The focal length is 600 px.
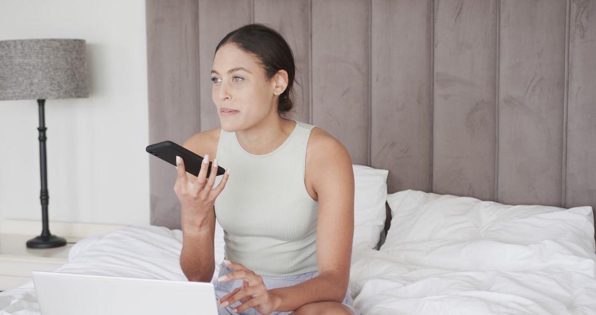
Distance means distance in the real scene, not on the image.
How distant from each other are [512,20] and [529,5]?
0.24ft

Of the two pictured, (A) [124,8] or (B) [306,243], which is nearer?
(B) [306,243]

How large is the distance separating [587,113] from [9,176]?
2.57 meters

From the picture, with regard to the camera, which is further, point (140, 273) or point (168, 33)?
point (168, 33)

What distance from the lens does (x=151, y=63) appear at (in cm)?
259

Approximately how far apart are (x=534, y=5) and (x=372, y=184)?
853mm

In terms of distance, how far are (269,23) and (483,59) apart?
0.85 m

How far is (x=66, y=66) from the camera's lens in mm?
2496

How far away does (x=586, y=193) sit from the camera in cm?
212

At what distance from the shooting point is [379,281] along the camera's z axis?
1648mm

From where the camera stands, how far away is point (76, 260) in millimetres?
1988

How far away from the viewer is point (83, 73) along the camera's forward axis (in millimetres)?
2578

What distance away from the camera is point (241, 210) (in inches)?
55.1

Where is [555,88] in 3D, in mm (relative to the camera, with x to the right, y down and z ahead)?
(901, -242, 2115)

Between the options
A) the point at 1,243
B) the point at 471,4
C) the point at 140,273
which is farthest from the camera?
the point at 1,243

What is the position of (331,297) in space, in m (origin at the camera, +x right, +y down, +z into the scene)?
(0.07, 0.28, 1.23)

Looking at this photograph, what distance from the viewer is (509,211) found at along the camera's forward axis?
6.80 ft

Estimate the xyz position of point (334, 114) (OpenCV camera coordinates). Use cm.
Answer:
(14, -17, 239)

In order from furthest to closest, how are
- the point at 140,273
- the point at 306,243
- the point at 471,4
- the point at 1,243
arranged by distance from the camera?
the point at 1,243 → the point at 471,4 → the point at 140,273 → the point at 306,243

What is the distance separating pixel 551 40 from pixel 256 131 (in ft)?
4.12

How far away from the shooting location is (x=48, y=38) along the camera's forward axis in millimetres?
2482

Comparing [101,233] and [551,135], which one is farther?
[101,233]

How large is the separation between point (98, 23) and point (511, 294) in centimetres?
213
